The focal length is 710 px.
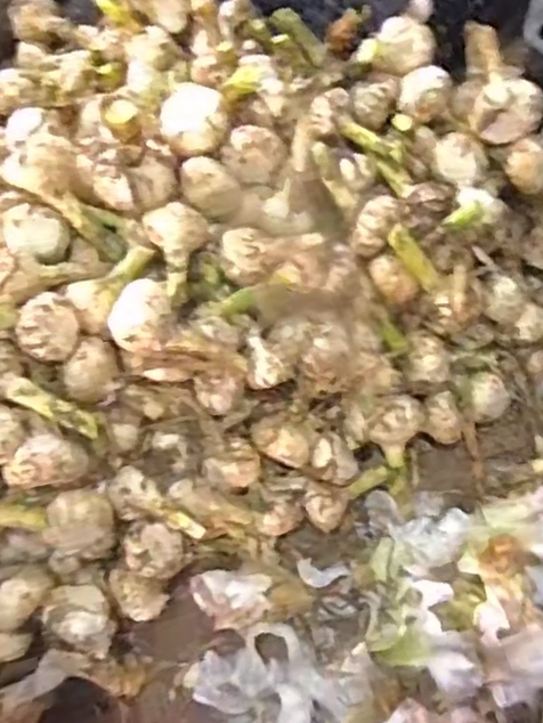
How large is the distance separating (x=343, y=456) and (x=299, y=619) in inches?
5.97

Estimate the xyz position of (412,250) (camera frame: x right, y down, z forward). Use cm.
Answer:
(12.6, -9.7, 61.3)

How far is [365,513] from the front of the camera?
2.182ft

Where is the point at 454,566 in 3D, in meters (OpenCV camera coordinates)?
(0.163, 0.182, 0.605)

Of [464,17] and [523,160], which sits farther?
[464,17]

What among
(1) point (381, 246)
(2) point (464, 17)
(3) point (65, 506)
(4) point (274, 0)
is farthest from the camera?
(4) point (274, 0)

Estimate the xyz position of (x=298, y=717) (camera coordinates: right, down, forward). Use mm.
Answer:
(24, 291, 571)

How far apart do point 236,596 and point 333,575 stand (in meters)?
0.088

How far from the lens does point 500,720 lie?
1.802 ft

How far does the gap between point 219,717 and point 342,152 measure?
20.44 inches

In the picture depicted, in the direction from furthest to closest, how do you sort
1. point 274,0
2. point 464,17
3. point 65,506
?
point 274,0
point 464,17
point 65,506

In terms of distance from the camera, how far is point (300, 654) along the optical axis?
61.9cm

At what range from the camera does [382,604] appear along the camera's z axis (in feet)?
2.043

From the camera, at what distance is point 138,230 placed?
636mm

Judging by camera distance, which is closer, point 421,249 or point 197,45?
point 421,249

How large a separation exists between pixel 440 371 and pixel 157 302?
0.262 meters

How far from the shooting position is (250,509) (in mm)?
645

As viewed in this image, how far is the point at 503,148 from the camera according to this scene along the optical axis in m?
0.637

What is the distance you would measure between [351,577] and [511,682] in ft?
0.537

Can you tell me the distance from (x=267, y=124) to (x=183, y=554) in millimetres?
400

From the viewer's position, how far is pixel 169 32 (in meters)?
0.791

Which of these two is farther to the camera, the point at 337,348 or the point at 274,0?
the point at 274,0

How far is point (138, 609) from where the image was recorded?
620 mm
